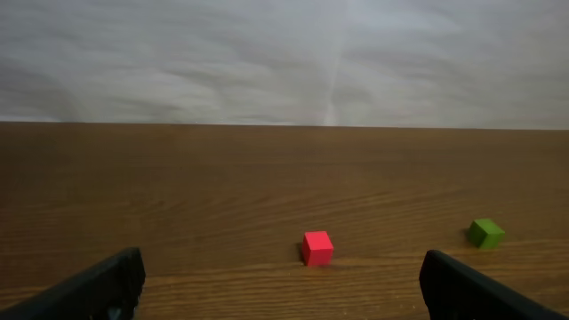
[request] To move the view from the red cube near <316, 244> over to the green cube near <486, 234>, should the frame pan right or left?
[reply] Right.
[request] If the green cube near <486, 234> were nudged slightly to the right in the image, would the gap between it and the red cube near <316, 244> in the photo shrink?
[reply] No.
